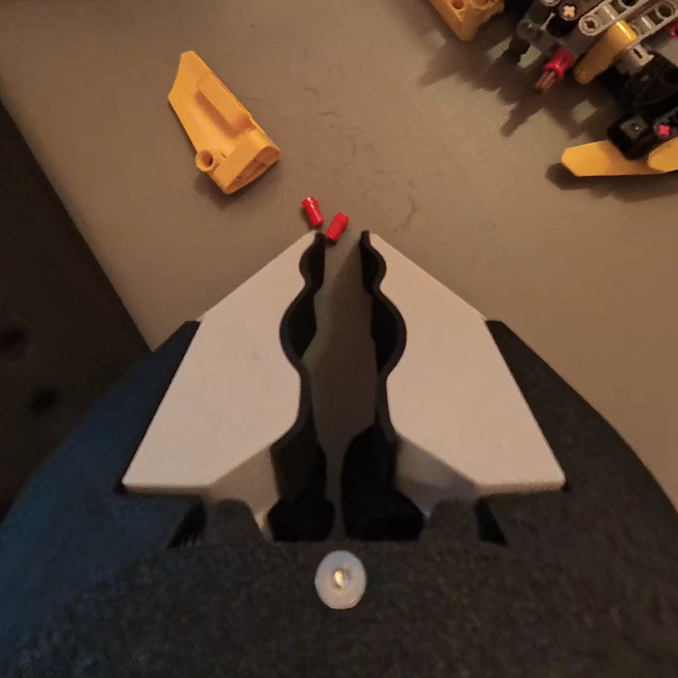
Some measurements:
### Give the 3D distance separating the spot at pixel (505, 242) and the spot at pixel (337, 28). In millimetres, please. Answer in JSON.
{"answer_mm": 104}

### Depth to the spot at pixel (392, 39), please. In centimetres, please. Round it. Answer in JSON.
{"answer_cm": 15}

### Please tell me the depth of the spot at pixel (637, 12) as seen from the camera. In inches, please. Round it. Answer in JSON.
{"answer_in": 5}

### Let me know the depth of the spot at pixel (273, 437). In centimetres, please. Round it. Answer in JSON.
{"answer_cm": 7}

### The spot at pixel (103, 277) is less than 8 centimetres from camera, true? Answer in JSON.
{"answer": false}

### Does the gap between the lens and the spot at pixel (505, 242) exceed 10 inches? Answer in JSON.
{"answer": false}

